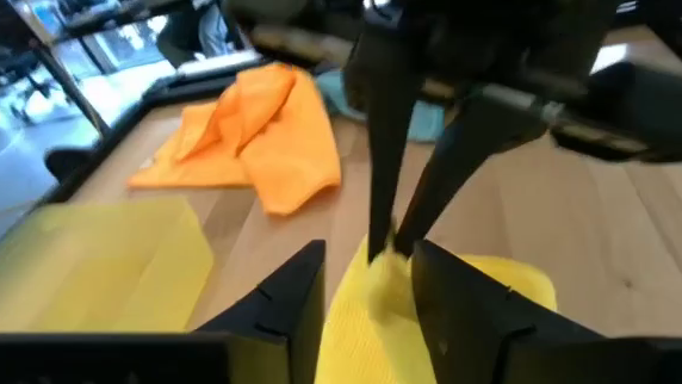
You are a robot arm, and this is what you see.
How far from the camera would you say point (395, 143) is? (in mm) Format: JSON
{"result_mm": 152}

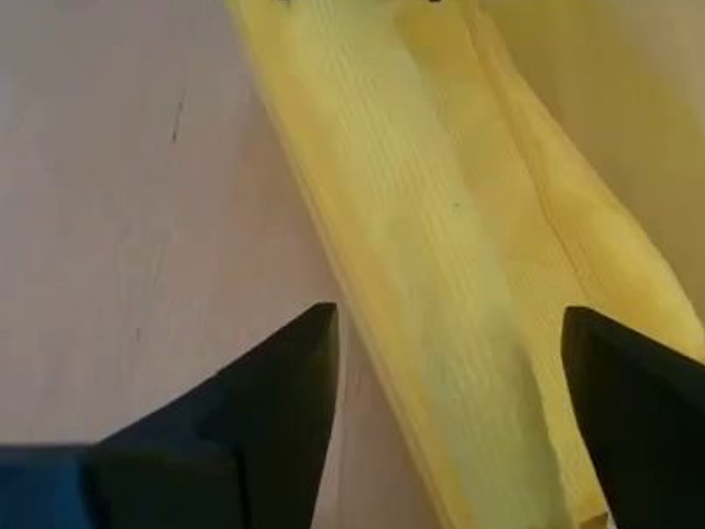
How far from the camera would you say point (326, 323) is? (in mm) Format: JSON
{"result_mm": 100}

